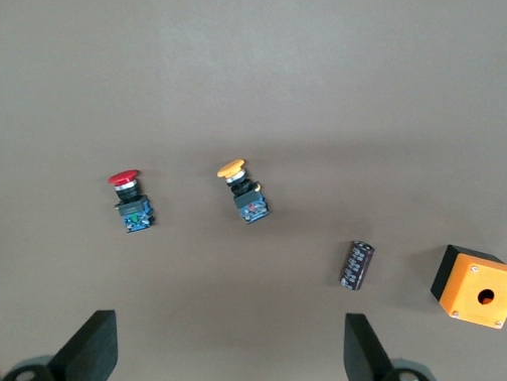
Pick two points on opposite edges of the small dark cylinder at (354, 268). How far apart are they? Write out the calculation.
Actual span ≈ 6.8 cm
Edges: (348, 289), (364, 242)
Span in the image = √((364 − 348)² + (289 − 242)²) = 50 px
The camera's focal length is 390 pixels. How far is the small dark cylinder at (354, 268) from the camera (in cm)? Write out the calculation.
Distance from the camera = focal length × actual span ÷ span in the image = 390 × 6.8 ÷ 50 = 53.0 cm
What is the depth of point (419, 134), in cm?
50.7
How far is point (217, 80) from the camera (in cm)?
50.0
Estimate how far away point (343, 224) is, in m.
0.537
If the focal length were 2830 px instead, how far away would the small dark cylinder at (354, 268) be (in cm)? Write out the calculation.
Distance from the camera = focal length × actual span ÷ span in the image = 2830 × 6.8 ÷ 50 = 384.9 cm
